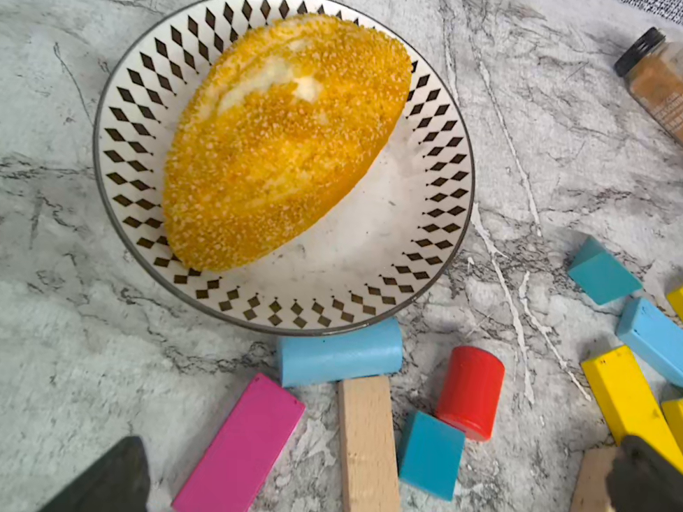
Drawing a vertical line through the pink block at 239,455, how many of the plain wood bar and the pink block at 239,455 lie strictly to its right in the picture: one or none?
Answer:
one
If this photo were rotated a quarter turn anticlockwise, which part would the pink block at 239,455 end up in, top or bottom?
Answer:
bottom
